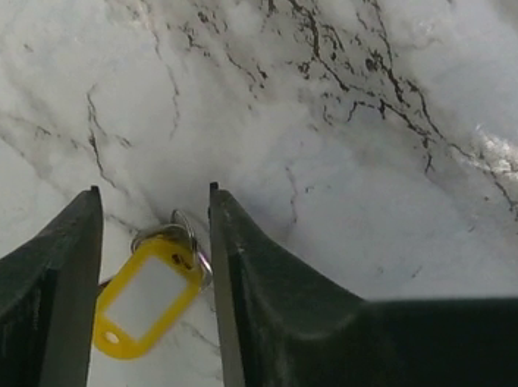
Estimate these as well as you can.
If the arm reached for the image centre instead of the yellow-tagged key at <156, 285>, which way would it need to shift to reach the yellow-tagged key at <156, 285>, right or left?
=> left
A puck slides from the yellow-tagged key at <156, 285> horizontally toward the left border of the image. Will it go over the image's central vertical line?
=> no
